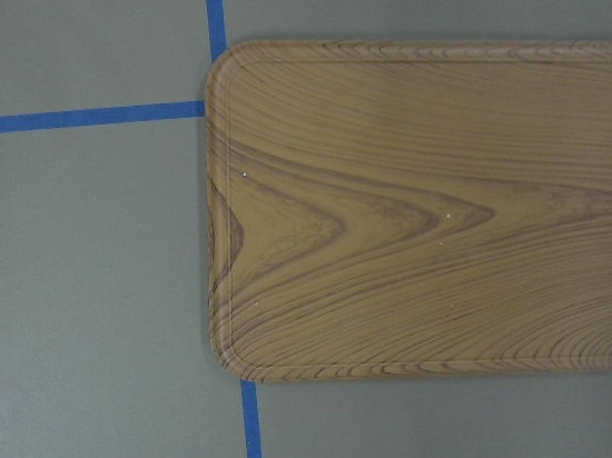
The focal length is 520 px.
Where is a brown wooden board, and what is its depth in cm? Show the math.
Location: (410, 193)
Opposite edges: (408, 43), (408, 375)
Size in pixels = 375 − 43 = 332 px
Real size ≈ 21.1 cm
Depth = focal length × real size / size in pixels = 520 × 21.1 / 332 = 33.0 cm
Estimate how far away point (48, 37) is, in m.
0.32
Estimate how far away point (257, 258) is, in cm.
32.4
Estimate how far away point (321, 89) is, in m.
0.31
